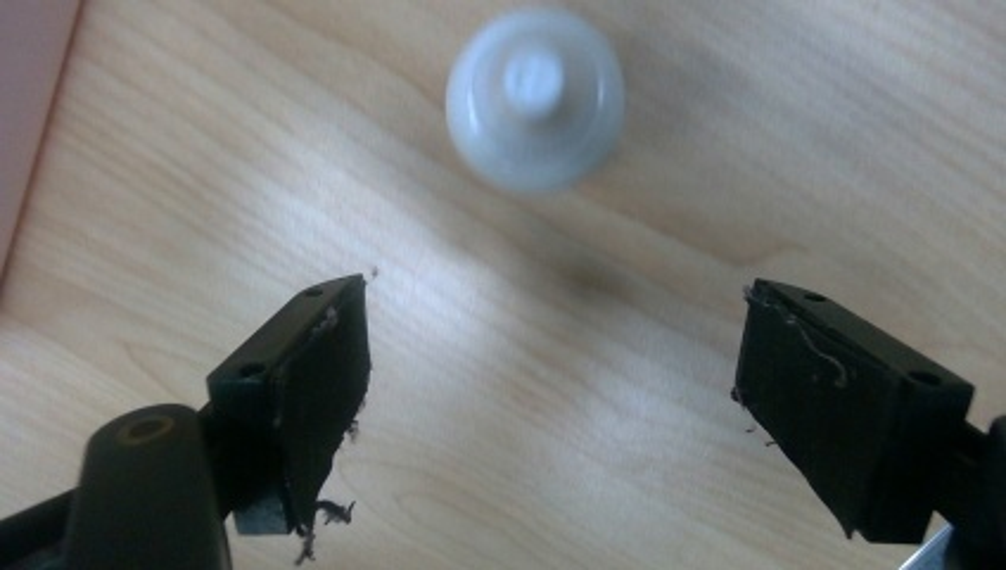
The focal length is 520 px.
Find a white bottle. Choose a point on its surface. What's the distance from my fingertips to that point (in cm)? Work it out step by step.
Where the fingertips would meet: at (543, 314), depth ≈ 11.2 cm
White bottle: at (535, 89), depth ≈ 13.3 cm
Ahead = object depth - fingertip depth = 13.3 - 11.2 = 2.1 cm
Right of the fingertips ≈ 0.0 cm
Down from the fingertips ≈ -5.7 cm
Total distance = sqrt(ahead^2 + right^2 + down^2) = sqrt(2.1^2 + 0.0^2 + (-5.7)^2) = 6.1 cm
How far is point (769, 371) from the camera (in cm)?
9.1
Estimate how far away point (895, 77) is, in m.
0.128
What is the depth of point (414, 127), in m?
0.138
